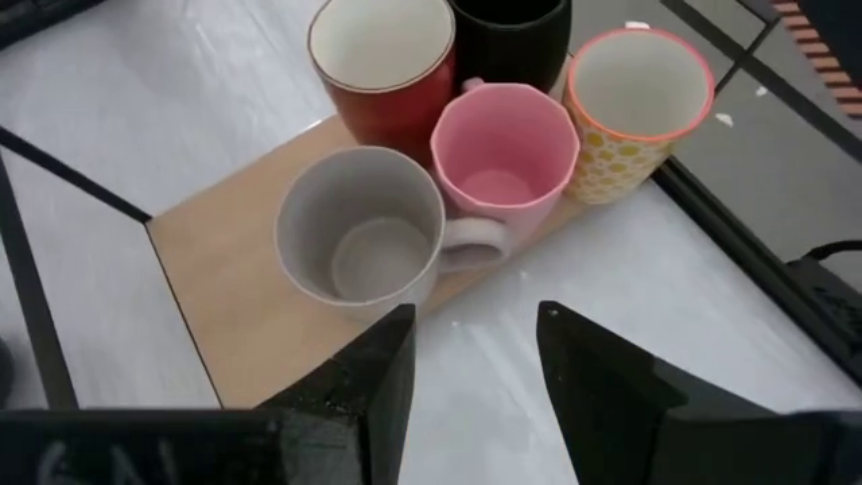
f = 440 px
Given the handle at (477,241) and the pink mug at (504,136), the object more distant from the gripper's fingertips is the pink mug.
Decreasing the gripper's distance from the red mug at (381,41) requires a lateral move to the left.
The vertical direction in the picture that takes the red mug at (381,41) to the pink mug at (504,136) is down.
